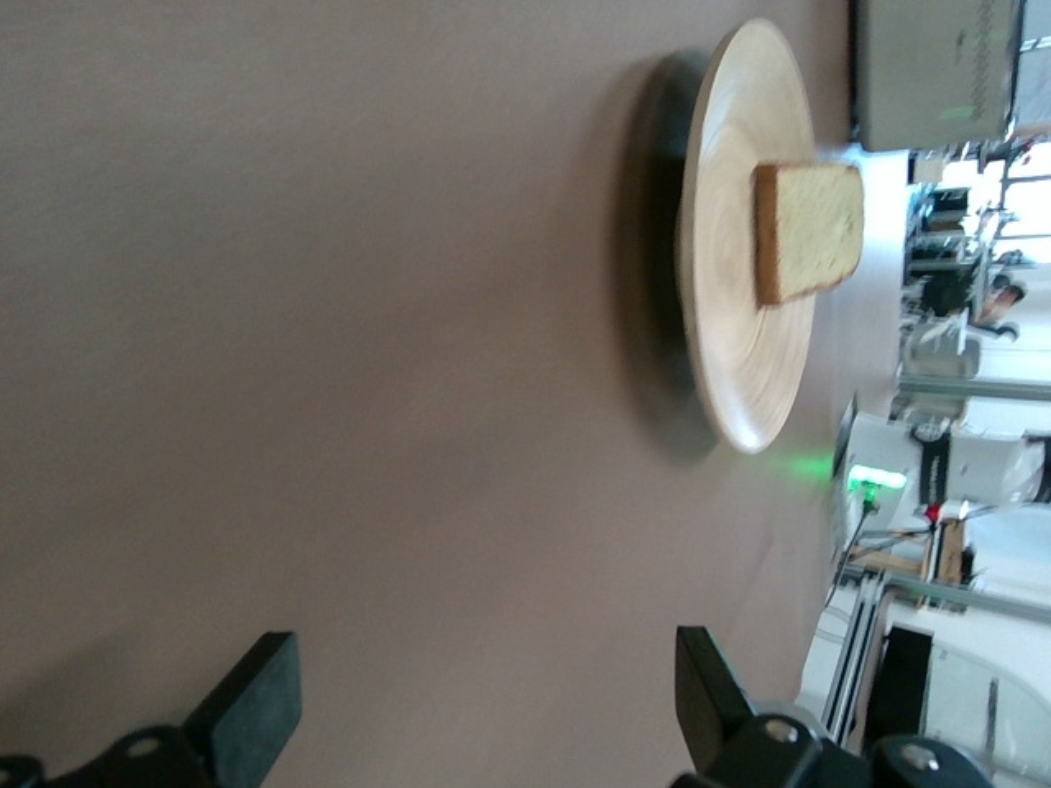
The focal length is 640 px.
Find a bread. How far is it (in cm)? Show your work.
Pixel: (808, 201)
Opposite edges: (808, 163), (808, 293)
Size in pixels = 293 - 163 = 130 px
Real size ≈ 10.1 cm
Distance = focal length × real size / size in pixels = 640 × 10.1 / 130 = 49.7 cm
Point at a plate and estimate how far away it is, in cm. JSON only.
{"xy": [749, 348], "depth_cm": 49.8}
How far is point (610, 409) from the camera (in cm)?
37.6
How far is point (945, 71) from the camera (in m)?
0.79
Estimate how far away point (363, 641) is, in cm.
23.6
